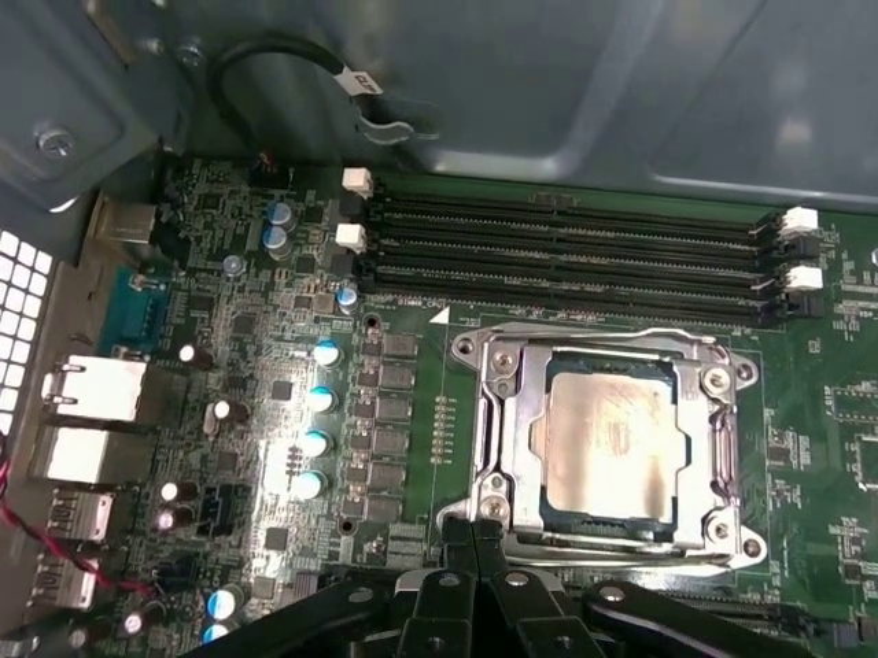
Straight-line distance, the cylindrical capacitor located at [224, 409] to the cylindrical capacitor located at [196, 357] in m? 0.019
